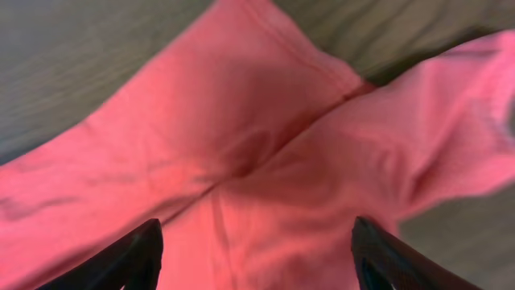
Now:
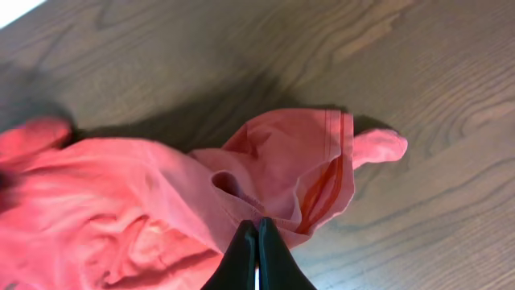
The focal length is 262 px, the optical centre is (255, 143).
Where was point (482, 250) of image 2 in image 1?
out of view
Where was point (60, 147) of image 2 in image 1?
out of view
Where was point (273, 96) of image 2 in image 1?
[377, 54]
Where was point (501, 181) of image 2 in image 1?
out of view
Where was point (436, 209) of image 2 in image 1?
out of view
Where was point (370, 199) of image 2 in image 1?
out of view
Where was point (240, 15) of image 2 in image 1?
out of view
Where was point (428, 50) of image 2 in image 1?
out of view
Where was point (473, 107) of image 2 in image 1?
out of view
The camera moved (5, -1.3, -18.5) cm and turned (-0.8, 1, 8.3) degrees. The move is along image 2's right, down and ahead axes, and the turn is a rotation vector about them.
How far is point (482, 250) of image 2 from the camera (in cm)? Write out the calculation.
Same point in image 1: out of view, so can't triangulate
Depth ~ 33.3 cm
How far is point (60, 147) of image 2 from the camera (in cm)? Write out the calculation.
Same point in image 1: out of view, so can't triangulate
Depth ~ 39.3 cm
